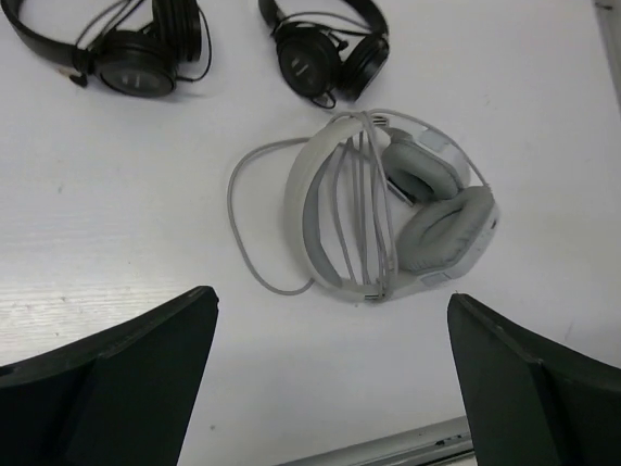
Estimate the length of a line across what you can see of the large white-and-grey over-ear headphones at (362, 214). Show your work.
True size: about 18.9 cm
Edges: (327, 125), (396, 296)
Apparent size = sqrt((396 - 327)^2 + (296 - 125)^2) = 184 px
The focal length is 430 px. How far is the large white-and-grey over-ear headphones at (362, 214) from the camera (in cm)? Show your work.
Depth = focal length * true size / apparent size = 430 * 18.9 / 184 = 44.2 cm
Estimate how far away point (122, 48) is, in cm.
36.0
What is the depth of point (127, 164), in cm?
40.0
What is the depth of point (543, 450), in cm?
7.7
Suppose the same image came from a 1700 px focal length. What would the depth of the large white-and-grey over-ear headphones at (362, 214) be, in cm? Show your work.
Depth = focal length * true size / apparent size = 1700 * 18.9 / 184 = 174.6 cm
